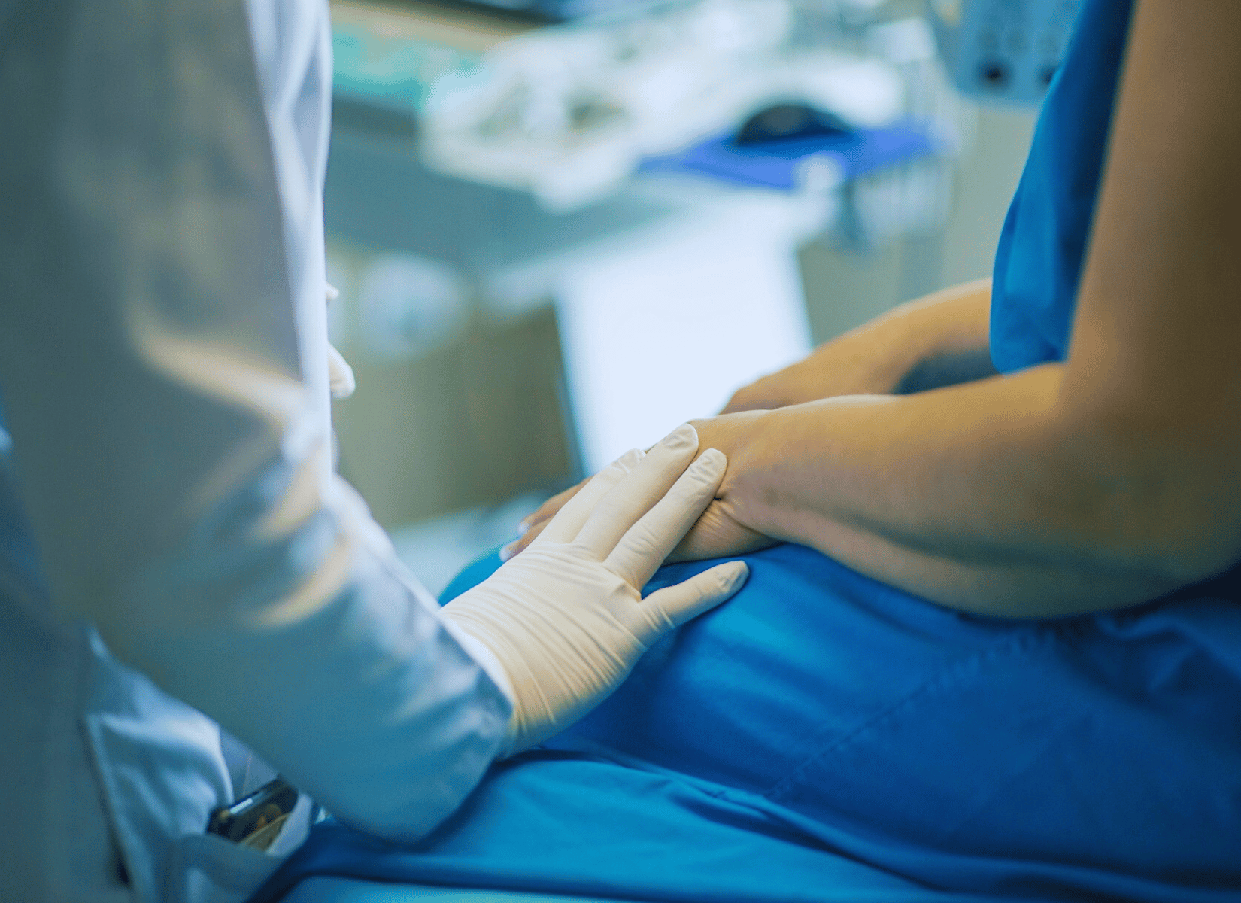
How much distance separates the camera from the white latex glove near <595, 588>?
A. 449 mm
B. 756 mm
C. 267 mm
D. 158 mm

B. 756 mm

